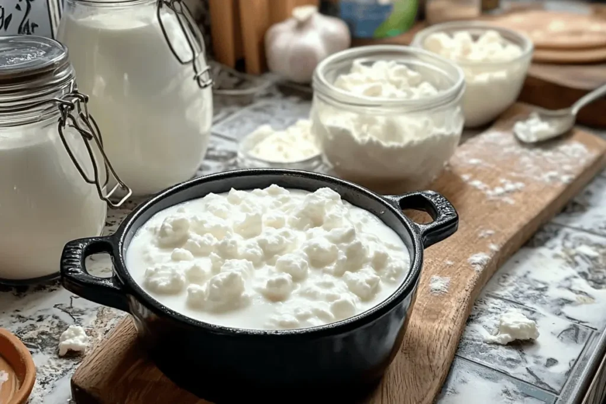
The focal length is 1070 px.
What's the span of the glass jar rim at pixel <384, 102> along its longest direction? Measure in cm. Tell me briefly. Answer: Best guess, 11.6 cm.
How far off is the glass bowl of cottage cheese at pixel <387, 115> from whoever took this picture? Measure in cm. Tell me briefly. Answer: About 79.7 cm.
need width of the glass bowl of cottage cheese at pixel <387, 115>
Measure in cm. Tell me briefly. Answer: Roughly 11.4 cm.
